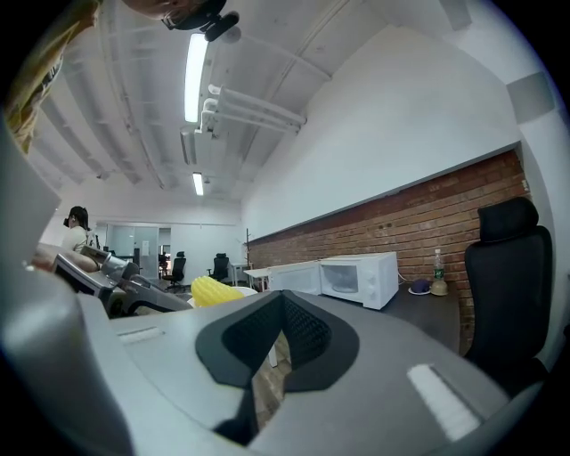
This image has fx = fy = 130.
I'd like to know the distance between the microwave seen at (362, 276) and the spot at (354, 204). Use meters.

They're about 0.684 meters apart.

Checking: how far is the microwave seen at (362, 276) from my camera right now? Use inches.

The camera is 23.8 inches from the microwave seen at (362, 276).

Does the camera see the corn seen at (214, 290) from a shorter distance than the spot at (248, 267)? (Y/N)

Y

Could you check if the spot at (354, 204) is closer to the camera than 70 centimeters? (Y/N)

N

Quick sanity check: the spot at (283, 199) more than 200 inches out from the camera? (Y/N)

N

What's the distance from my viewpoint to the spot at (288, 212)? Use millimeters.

Somewhere near 1990 millimeters.

